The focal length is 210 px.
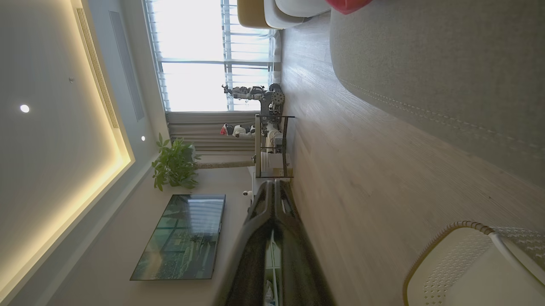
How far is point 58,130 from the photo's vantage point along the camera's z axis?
2.465 m

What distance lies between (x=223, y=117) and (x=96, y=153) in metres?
1.976

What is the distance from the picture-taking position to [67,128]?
101.17 inches

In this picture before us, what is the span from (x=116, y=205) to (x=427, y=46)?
380.8 centimetres

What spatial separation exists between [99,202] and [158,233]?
1.150 meters

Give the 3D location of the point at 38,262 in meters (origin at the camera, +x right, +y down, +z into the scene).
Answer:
(-2.277, 1.076, 1.952)

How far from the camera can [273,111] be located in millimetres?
3539

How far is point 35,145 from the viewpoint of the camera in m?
2.182

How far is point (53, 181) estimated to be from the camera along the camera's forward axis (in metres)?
2.361

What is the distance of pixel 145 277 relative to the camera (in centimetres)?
192.7

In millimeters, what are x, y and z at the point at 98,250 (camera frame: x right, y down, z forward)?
(-1956, 1114, 2349)

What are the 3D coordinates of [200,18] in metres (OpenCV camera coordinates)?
(-1.156, -2.201, 3.433)

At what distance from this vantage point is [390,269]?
2.489 feet

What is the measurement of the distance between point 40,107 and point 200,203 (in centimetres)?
207.8

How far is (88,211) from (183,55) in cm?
276.8

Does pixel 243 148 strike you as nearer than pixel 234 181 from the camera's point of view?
No

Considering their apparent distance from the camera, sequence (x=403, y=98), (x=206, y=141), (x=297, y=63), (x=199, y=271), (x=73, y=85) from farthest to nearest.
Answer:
(x=206, y=141) > (x=73, y=85) > (x=297, y=63) > (x=199, y=271) > (x=403, y=98)

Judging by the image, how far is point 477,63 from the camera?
0.593 ft

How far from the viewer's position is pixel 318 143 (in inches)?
63.70

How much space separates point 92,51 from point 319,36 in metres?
3.189

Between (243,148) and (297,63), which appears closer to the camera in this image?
(297,63)

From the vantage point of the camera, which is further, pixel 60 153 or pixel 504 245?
pixel 60 153

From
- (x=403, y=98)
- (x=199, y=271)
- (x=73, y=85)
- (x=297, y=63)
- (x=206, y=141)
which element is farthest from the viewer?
(x=206, y=141)
